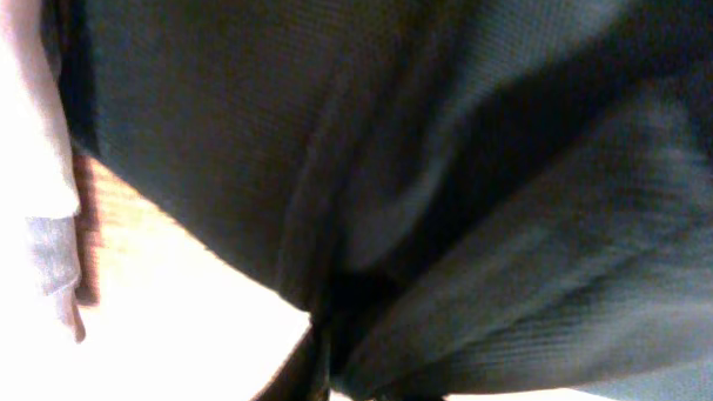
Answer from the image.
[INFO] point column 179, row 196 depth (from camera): 98 millimetres.
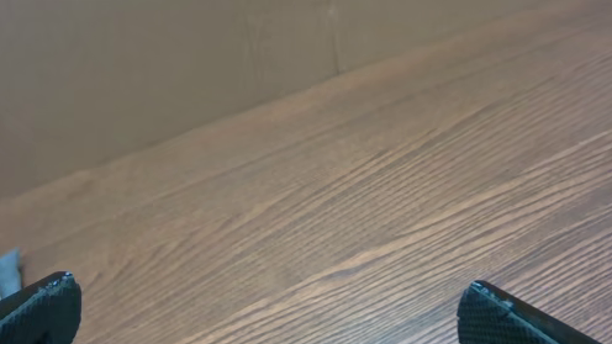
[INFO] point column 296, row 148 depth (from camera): 508 millimetres.
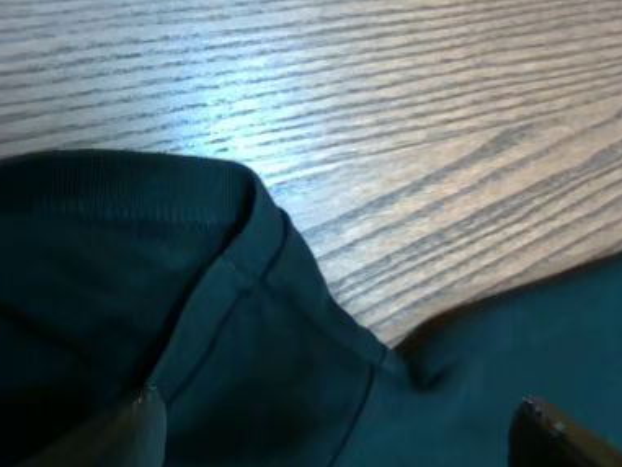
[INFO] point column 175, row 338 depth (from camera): 167 millimetres.
